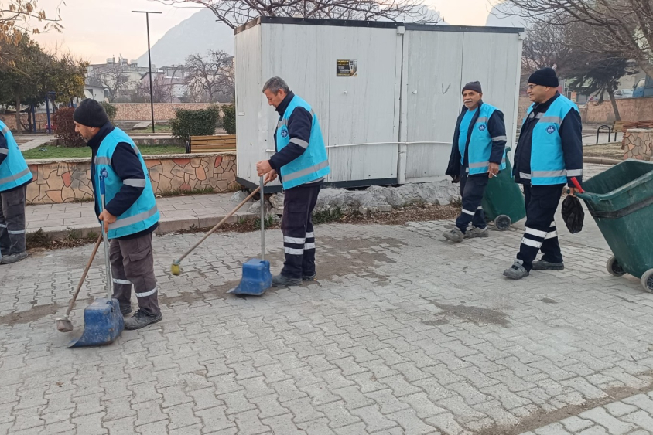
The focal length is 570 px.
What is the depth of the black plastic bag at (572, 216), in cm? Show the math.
Opposite edges: (566, 195), (579, 232)
Actual size ~ 34.1 cm
Size in the image = sqrt((579 - 566)**2 + (232 - 195)**2) = 39 px
Depth = focal length * actual size / size in the image = 570 * 34.1 / 39 = 498.4 cm
